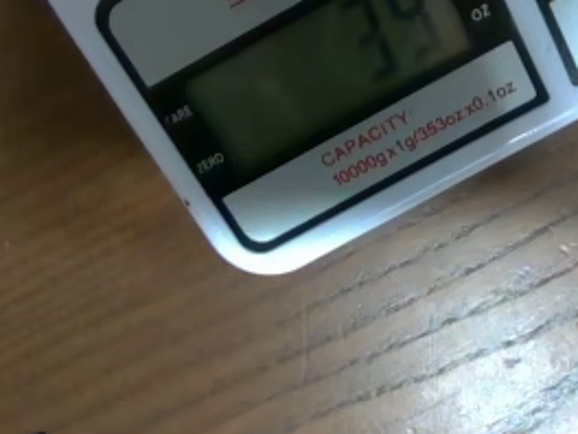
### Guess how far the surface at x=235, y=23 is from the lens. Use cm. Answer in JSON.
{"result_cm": 13.6}

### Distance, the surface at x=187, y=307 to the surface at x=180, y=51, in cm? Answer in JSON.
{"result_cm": 6.2}

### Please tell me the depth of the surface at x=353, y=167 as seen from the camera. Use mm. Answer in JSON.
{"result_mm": 142}

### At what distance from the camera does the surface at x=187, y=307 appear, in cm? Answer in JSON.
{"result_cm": 17.1}

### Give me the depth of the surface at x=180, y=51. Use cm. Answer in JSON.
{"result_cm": 13.8}

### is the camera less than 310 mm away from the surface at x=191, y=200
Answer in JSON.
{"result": true}

